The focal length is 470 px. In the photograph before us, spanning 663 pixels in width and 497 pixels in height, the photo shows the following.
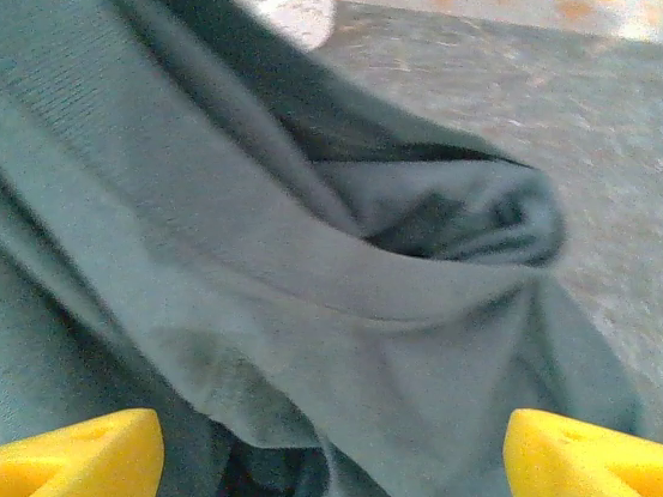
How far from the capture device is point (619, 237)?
1.125 feet

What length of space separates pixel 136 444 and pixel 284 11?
45.5cm

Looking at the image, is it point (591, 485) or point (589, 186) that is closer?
point (591, 485)

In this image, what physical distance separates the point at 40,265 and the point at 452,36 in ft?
1.652

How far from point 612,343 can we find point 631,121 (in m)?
0.211

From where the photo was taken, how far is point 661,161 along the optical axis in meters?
0.371

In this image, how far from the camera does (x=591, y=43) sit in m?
0.464

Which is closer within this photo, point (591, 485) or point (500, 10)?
point (591, 485)

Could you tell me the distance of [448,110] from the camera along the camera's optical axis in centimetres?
45.5

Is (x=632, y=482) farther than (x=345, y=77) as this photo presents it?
No

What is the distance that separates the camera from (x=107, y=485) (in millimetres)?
72

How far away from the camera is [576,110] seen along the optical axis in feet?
1.377

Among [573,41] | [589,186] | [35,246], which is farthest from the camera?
[573,41]

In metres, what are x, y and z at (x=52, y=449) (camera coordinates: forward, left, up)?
(0.073, 0.044, -0.032)

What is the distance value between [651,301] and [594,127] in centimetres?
16.9

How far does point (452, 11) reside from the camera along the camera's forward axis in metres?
0.538

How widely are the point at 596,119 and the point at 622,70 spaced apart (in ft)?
0.234

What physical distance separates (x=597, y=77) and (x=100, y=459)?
0.503m

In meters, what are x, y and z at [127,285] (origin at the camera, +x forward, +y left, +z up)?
(0.131, 0.057, -0.010)

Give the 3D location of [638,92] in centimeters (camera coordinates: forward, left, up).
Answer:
(41.5, -27.4, 13.9)

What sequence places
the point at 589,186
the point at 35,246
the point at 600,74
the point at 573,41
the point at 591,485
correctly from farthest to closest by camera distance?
1. the point at 573,41
2. the point at 600,74
3. the point at 589,186
4. the point at 35,246
5. the point at 591,485

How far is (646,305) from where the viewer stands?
12.22 inches

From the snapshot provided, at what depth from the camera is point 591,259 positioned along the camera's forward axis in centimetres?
33.8
